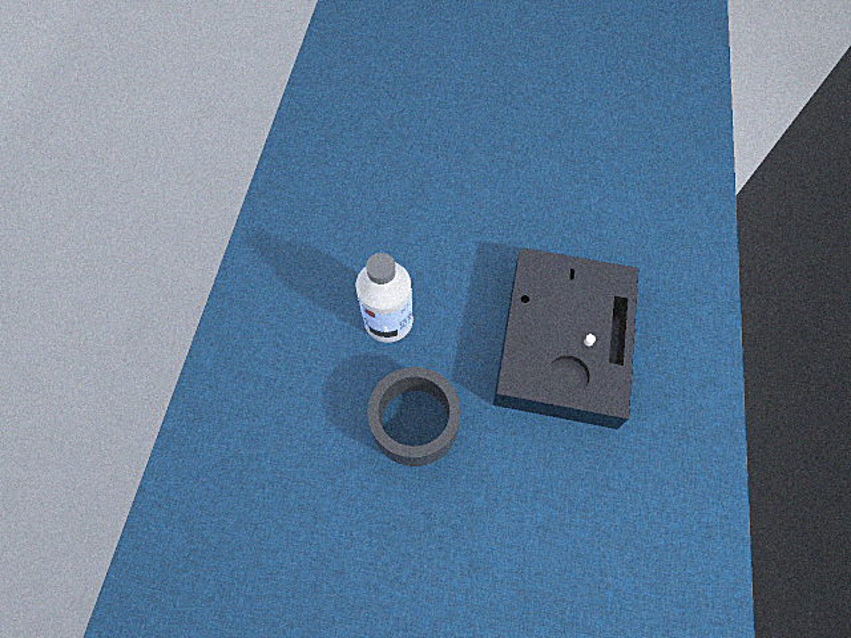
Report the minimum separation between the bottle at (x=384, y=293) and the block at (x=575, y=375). 0.112 m
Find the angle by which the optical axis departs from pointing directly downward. 25 degrees
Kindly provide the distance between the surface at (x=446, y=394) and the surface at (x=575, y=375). 0.147 m
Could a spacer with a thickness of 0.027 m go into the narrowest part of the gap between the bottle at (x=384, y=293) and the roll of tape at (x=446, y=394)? Yes
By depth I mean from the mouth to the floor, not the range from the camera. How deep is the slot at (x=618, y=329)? 0.030 m
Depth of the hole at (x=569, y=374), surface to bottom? 0.010 m
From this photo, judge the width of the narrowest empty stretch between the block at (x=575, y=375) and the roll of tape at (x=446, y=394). 0.042 m
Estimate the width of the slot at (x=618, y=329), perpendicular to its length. 0.016 m
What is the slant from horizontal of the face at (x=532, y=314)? 0 degrees
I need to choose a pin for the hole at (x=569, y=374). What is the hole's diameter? 0.045 m
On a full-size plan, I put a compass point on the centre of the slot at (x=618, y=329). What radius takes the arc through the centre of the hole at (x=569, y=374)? 0.081 m
